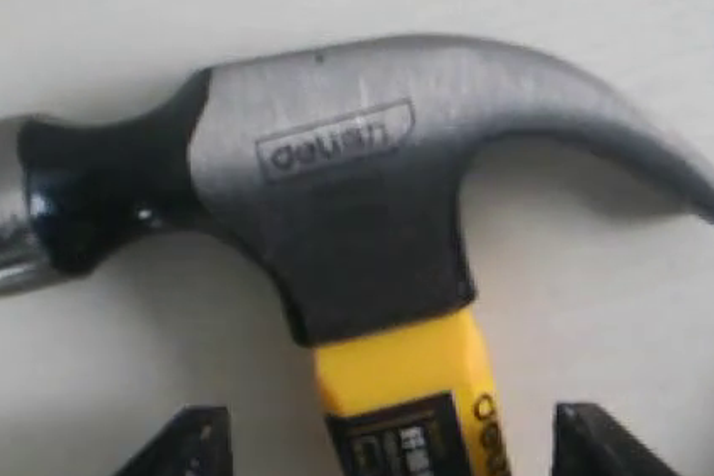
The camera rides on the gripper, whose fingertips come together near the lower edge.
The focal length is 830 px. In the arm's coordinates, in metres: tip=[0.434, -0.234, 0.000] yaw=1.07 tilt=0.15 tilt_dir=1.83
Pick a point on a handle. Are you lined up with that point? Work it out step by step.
Handle: at (409, 395)
Going straight down, the gripper lands at: (396, 465)
Offset right in the picture ~ 0.001 m
Offset up in the picture ~ 0.013 m
Picture right, in the arm's axes = (cos(yaw), sin(yaw)) = (cos(1.07), sin(1.07)) = (0.480, 0.877)
Picture up, in the arm's axes = (-sin(yaw), cos(yaw)) = (-0.877, 0.480)
Move = offset right * picture right + offset up * picture up = 0.001 * (0.480, 0.877) + 0.013 * (-0.877, 0.480) = (-0.011, 0.007) m
Goal = tip + move = (0.434, -0.234) + (-0.011, 0.007) = (0.423, -0.227) m
Length of the move = sqrt((-0.011)**2 + 0.007**2) = 0.013 m
Lined up (within 0.02 m)? 0.013 < 0.02, so yes
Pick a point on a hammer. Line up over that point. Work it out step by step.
Hammer: at (323, 159)
Going straight down, the gripper lands at: (396, 465)
Offset right in the picture ~ -0.010 m
Offset up in the picture ~ 0.045 m
Picture right, in the arm's axes = (cos(yaw), sin(yaw)) = (cos(1.07), sin(1.07)) = (0.480, 0.877)
Picture up, in the arm's axes = (-sin(yaw), cos(yaw)) = (-0.877, 0.480)
Move = offset right * picture right + offset up * picture up = -0.010 * (0.480, 0.877) + 0.045 * (-0.877, 0.480) = (-0.044, 0.013) m
Goal = tip + move = (0.434, -0.234) + (-0.044, 0.013) = (0.390, -0.221) m
Length of the move = sqrt((-0.044)**2 + 0.013**2) = 0.046 m
Lined up before moving (within 0.02 m)? 0.046 >= 0.02, so no
